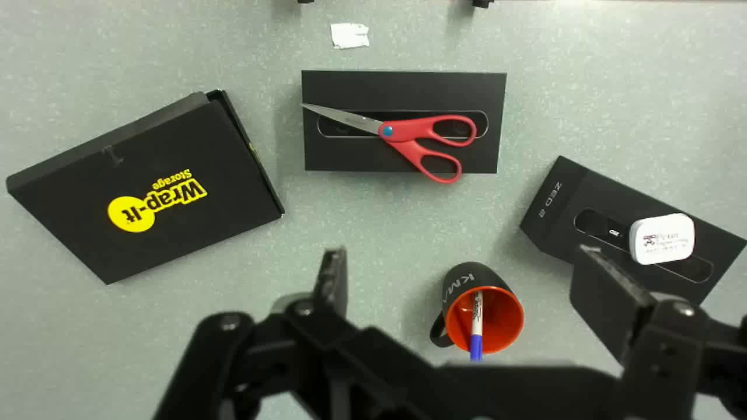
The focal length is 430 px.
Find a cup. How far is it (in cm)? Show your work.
Location: (470, 277)
Edges: (441, 300), (523, 321)
Size in pixels = sqrt((523 - 441)^2 + (321 - 300)^2) = 85 px
True size ≈ 9.5 cm
Depth = focal length * true size / size in pixels = 430 * 9.5 / 85 = 48.1 cm
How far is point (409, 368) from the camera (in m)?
0.086
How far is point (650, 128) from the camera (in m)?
0.498
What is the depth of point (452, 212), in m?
0.540
